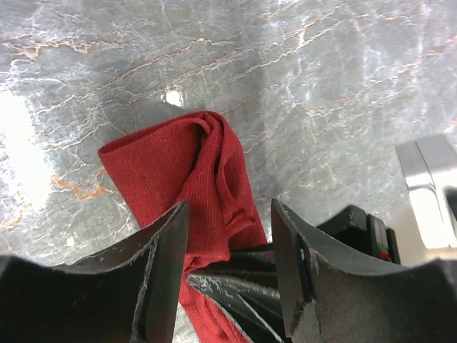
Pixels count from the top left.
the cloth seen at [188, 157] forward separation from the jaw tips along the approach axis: 3.3 centimeters
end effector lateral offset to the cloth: Left 2.5 centimeters
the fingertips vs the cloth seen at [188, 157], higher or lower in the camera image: Lower
